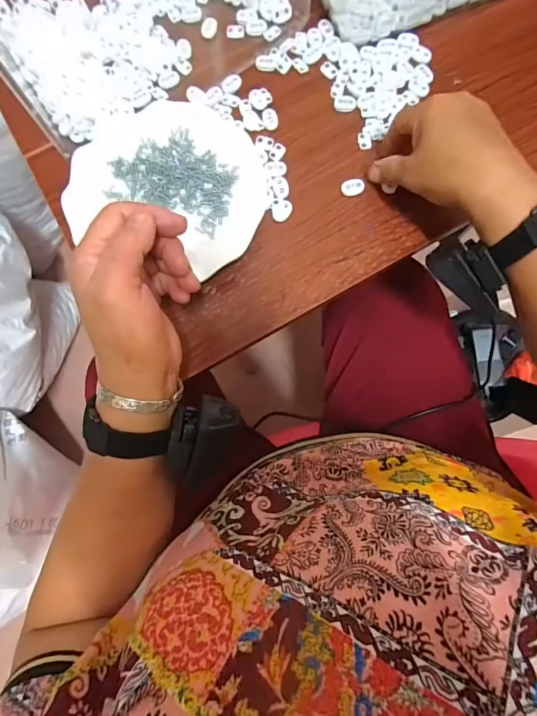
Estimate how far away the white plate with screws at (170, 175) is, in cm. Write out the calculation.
Opposite edges: (61, 195), (267, 195)
True size: about 19.9 cm
Apparent size = 267 - 61 = 206 px
Focal length: about 390 px
Distance = focal length * true size / apparent size = 390 * 19.9 / 206 = 37.7 cm
